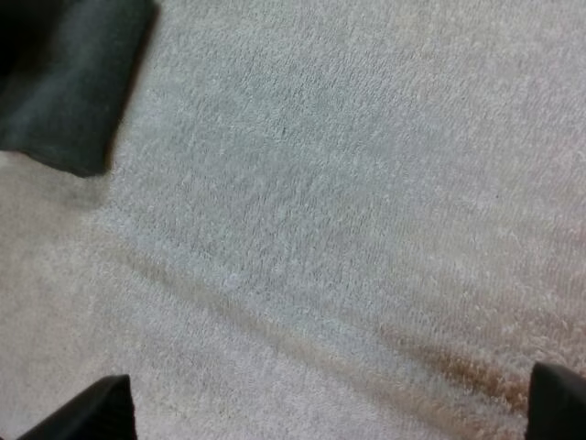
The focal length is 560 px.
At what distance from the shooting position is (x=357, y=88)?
1.151ft

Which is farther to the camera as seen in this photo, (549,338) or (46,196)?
(46,196)

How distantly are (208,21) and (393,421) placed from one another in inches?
11.62

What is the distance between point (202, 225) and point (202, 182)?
0.029 meters

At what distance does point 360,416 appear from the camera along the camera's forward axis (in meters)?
0.317

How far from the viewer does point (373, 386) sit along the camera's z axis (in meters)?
0.317

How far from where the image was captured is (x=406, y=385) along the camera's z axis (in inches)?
12.21

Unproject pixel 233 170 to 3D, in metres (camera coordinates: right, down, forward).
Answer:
(-0.044, -0.039, 0.374)

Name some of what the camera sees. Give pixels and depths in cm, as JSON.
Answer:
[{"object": "folded towel", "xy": [73, 73], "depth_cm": 40.2}]

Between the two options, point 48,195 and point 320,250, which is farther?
point 48,195

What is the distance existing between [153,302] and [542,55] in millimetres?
284

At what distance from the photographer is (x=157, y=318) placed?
376mm

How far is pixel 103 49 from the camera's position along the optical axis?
40.3 cm

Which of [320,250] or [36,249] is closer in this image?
[320,250]

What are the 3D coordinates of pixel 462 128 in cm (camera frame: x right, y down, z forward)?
(9.4, -5.7, 32.2)

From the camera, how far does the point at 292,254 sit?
0.348 meters

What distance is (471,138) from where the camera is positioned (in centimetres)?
32.0

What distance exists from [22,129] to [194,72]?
5.10 inches
